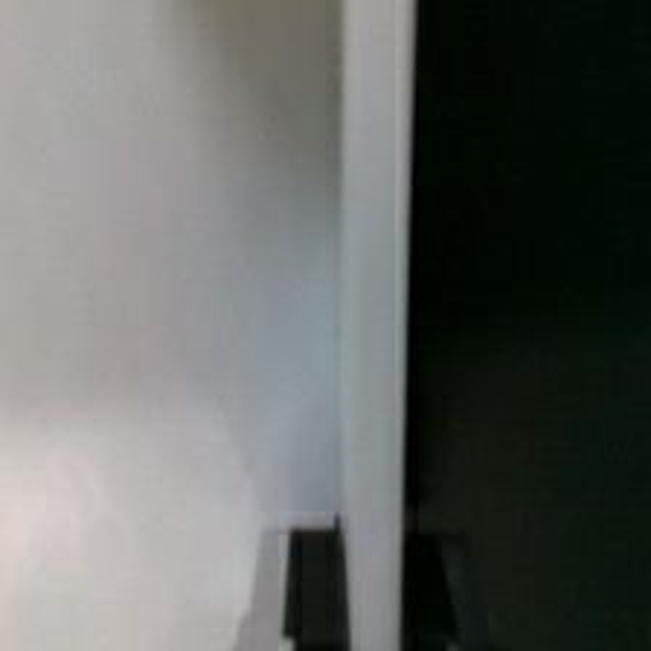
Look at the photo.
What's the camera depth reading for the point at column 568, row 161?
approximately 9.7 centimetres
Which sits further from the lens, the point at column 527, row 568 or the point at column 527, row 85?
the point at column 527, row 568
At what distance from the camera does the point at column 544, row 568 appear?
approximately 11.5 centimetres
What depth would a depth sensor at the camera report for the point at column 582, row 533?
approximately 11.4 centimetres
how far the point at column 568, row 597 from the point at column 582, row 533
approximately 1.1 centimetres
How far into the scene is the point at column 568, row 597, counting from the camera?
approximately 11.7 centimetres
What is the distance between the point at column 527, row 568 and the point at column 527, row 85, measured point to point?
approximately 6.6 centimetres
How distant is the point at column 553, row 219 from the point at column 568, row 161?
approximately 0.7 centimetres
